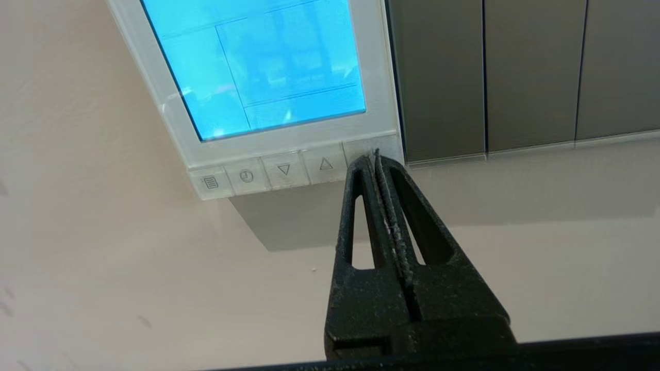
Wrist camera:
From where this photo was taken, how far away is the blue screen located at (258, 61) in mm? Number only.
108
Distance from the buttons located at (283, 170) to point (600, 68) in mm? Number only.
108
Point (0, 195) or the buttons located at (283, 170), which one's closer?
buttons located at (283, 170)
